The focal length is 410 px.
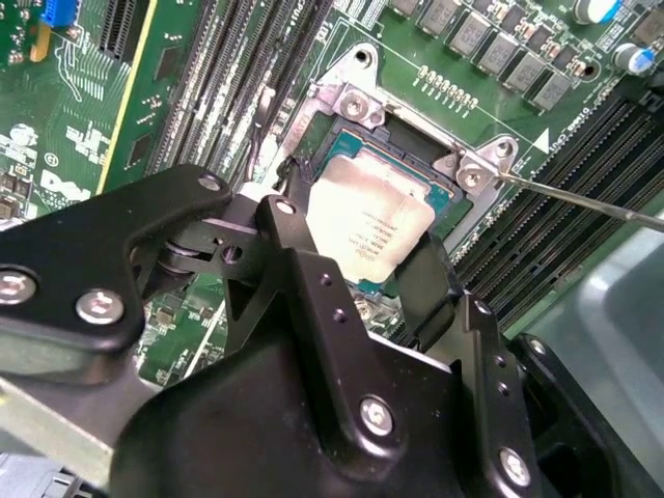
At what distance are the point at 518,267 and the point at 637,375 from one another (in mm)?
52

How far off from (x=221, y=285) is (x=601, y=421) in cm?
14.2

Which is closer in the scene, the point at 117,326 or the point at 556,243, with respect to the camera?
the point at 117,326

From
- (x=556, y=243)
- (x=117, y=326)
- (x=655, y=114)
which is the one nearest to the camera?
(x=117, y=326)

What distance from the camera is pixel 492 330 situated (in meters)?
0.110

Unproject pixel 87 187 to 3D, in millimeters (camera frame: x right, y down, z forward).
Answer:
(-94, -23, 158)

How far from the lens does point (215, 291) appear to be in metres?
0.182

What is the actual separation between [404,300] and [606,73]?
9.6 cm

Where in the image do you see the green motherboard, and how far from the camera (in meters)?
(61, 156), 0.152 meters

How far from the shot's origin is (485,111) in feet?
0.437

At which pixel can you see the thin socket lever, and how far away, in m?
[580,202], 0.108 m

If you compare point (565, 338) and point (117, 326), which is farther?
point (565, 338)

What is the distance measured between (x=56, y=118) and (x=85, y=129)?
0.010 metres

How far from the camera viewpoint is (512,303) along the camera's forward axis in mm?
171

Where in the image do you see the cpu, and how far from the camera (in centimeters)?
(367,224), 14.7 centimeters

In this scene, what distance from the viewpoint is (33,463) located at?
0.217m

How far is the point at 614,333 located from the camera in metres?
0.144

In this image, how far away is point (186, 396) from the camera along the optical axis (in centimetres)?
6.0

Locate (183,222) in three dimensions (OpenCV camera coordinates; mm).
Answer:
(-35, -5, 96)

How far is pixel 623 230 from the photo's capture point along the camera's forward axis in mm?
151
